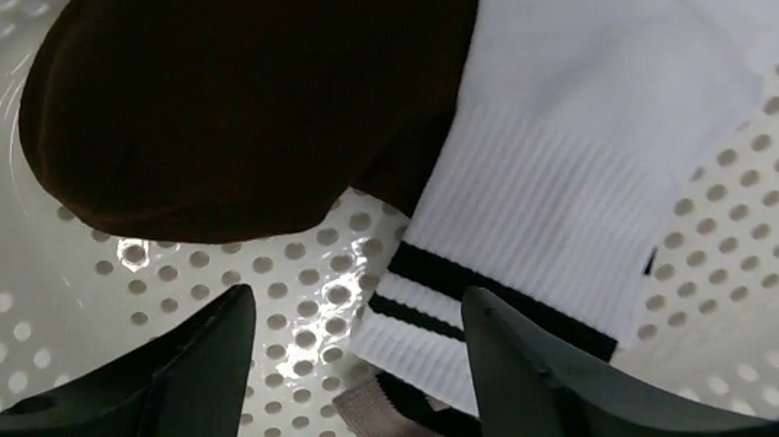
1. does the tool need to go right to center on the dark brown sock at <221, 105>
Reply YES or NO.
NO.
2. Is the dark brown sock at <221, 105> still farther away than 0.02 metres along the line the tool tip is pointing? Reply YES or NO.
YES.
